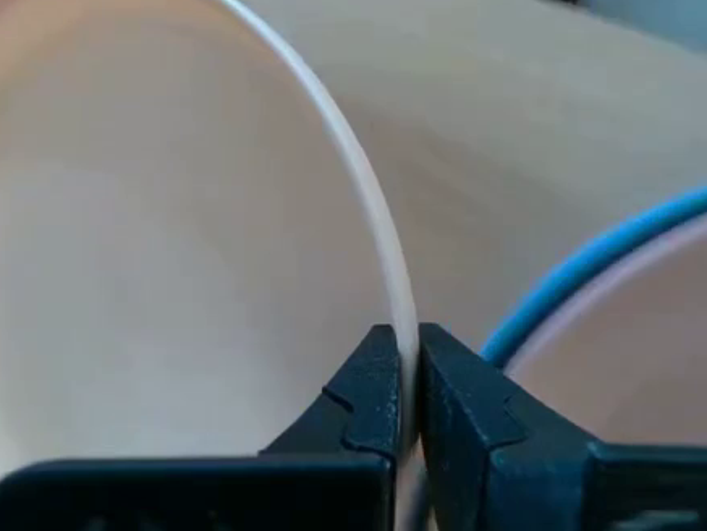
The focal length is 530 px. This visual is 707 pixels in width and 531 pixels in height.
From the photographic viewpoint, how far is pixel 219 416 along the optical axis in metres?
0.138

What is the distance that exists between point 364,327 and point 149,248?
0.070 m

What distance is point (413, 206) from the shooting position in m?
0.155

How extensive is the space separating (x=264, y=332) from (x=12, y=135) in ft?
0.351

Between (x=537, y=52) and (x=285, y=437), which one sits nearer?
(x=285, y=437)

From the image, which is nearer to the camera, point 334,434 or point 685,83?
point 334,434

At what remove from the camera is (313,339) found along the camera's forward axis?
120 millimetres

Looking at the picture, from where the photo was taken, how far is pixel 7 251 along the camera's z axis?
16.9 centimetres

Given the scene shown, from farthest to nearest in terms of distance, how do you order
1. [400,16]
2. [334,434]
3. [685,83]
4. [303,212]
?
[400,16], [685,83], [303,212], [334,434]

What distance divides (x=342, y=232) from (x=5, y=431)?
0.447ft

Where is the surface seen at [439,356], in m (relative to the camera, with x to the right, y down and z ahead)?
(0.014, 0.015, 0.087)

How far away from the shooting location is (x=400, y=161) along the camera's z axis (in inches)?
6.17

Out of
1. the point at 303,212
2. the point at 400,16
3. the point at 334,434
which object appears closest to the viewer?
the point at 334,434

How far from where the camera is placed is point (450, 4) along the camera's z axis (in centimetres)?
15.4

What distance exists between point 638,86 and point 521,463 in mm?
125

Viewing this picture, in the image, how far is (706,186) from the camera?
0.447 ft

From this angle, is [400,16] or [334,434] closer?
[334,434]

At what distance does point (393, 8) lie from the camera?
159 millimetres

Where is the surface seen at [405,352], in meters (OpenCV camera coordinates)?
(0.009, 0.015, 0.092)

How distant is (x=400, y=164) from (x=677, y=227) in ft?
0.251

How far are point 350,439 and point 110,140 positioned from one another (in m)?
0.121

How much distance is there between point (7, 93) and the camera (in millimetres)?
157

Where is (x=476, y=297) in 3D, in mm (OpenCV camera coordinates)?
(35, 9, 150)
